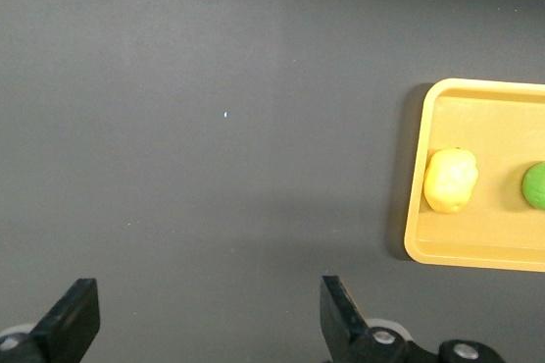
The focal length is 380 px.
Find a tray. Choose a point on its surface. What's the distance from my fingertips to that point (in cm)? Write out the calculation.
Where the fingertips would meet: at (210, 302), depth ≈ 16.4 cm
Tray: at (489, 119), depth ≈ 53.6 cm
Forward = object depth - fingertip depth = 53.6 - 16.4 = 37.2 cm
Right of the fingertips ≈ 37.3 cm
Down from the fingertips ≈ -11.8 cm
Distance = √(forward² + right² + down²) = √(37.2² + 37.3² + (-11.8)²) = 54.0 cm
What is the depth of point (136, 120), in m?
0.545
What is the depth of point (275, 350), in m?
0.587
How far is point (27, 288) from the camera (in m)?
0.580
